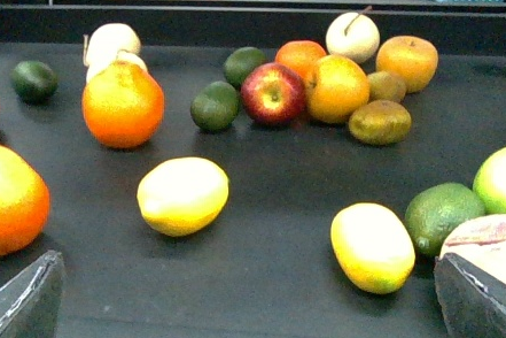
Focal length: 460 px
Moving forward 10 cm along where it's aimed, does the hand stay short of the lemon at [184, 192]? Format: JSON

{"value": true}

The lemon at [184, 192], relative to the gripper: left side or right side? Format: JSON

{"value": "left"}

